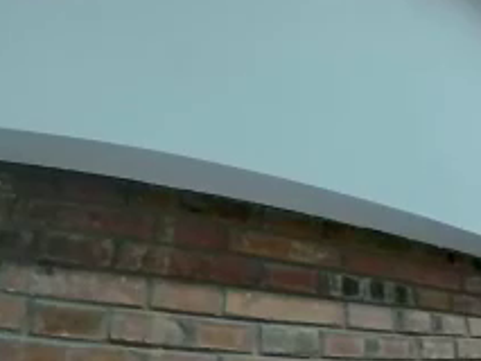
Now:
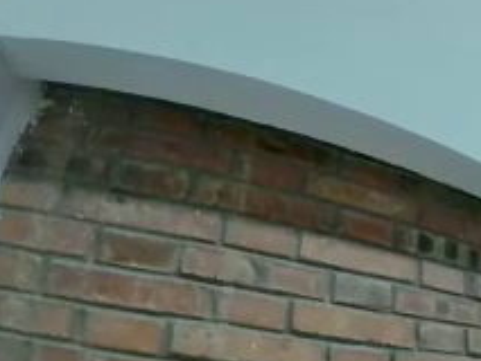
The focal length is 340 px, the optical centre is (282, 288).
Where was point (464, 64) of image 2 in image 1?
[378, 110]
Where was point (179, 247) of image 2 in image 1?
[108, 314]
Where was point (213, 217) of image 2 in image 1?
[139, 282]
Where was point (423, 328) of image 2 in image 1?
out of view
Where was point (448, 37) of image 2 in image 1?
[363, 84]
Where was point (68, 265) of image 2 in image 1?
[4, 338]
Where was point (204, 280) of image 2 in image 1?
[133, 345]
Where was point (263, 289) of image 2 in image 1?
[191, 348]
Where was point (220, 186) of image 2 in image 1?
[144, 251]
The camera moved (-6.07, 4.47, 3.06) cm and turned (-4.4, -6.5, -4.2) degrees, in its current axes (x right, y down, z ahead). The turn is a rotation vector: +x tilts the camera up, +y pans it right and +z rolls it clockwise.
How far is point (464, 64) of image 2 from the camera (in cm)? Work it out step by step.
In image 1: (378, 110)
Lens distortion: too large to triangulate
Estimated depth ≈ 55.0 cm
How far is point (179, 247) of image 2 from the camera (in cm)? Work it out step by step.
In image 1: (108, 314)
Lens distortion: too large to triangulate
Estimated depth ≈ 48.9 cm
